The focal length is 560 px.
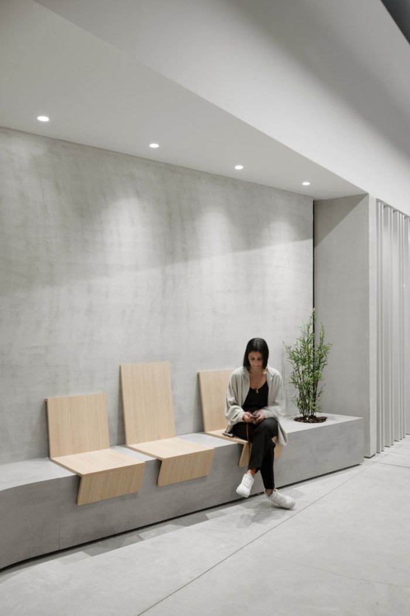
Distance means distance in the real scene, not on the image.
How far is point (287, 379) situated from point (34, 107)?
3848 millimetres

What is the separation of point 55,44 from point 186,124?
1.32 meters

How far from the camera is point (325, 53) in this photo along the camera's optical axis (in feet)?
16.9

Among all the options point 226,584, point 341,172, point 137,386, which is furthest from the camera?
point 341,172

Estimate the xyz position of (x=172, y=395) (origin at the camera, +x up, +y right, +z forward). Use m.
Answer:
(-0.79, -0.29, 5.01)

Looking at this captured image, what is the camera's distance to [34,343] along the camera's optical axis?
4086 mm

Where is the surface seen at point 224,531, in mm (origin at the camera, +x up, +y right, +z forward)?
(-1585, 140, 3949)

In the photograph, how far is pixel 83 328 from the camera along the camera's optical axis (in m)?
4.39

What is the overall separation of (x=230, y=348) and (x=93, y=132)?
248 centimetres

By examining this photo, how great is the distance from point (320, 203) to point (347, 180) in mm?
935

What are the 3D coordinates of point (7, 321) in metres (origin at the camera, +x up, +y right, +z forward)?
(-0.10, -1.40, 3.94)

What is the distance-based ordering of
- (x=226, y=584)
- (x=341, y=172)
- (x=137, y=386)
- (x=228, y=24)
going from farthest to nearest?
(x=341, y=172), (x=137, y=386), (x=228, y=24), (x=226, y=584)

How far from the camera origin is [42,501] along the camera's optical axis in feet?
11.3

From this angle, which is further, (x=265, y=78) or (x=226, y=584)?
(x=265, y=78)

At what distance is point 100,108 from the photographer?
144 inches

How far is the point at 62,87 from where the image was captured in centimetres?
334

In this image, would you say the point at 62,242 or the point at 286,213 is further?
the point at 286,213

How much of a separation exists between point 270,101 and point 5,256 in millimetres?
2321

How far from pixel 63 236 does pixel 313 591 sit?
117 inches

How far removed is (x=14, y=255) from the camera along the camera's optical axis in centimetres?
398

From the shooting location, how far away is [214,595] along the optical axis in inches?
118

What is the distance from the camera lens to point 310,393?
5.89m
